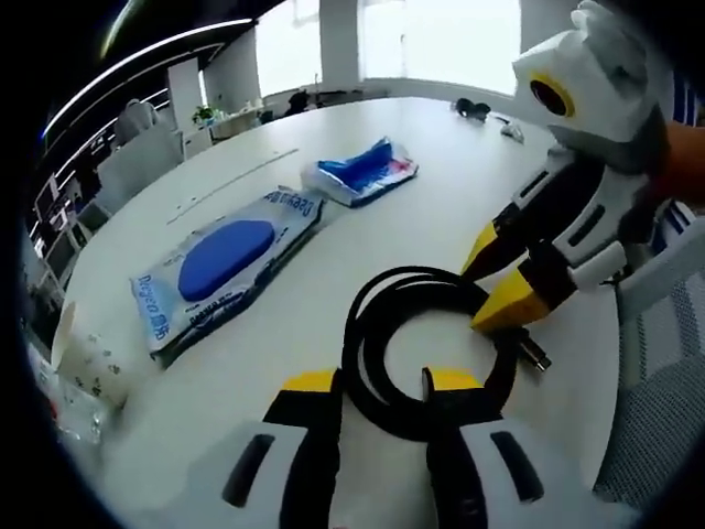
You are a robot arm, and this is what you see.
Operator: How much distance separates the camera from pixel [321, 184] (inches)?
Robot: 10.0 in
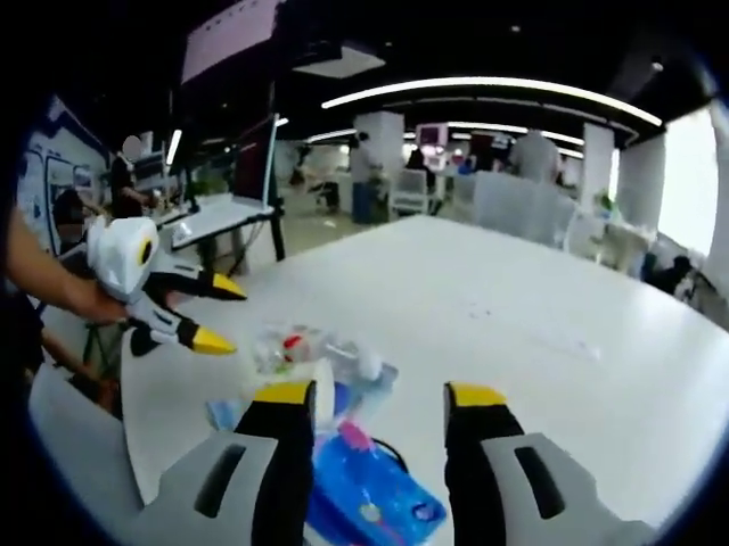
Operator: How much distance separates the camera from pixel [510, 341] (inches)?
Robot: 13.1 in
